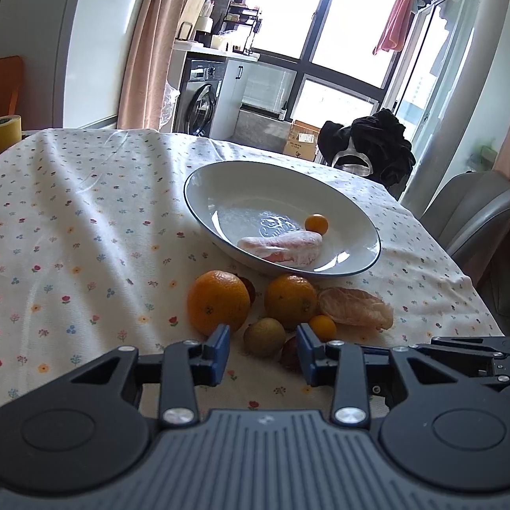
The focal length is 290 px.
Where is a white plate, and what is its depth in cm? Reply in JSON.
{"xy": [236, 199], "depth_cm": 32.6}
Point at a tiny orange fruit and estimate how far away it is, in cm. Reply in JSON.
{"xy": [315, 222], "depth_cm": 31.2}
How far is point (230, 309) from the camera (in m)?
0.179
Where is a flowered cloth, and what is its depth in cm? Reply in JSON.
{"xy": [81, 249], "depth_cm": 21.0}
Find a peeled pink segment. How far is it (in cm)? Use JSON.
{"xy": [295, 249], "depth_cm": 25.8}
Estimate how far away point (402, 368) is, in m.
0.076
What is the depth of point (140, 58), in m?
0.891
